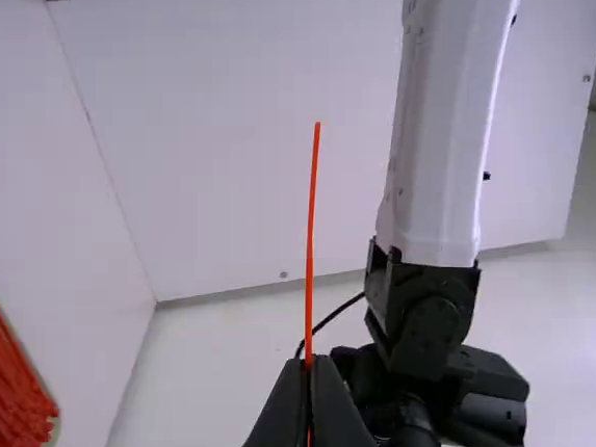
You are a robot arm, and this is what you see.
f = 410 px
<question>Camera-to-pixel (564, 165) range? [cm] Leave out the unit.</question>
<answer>87.4</answer>
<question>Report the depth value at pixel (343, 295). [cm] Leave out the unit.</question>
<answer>91.5</answer>
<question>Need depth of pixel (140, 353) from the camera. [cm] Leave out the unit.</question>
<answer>83.2</answer>
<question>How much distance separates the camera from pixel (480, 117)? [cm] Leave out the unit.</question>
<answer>23.4</answer>
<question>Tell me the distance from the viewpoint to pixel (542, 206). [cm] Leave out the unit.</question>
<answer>91.6</answer>
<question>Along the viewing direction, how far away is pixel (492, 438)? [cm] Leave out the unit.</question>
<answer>27.1</answer>
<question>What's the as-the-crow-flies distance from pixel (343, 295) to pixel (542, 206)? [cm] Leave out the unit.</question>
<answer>50.0</answer>
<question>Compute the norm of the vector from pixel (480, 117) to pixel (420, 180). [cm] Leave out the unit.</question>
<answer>4.9</answer>
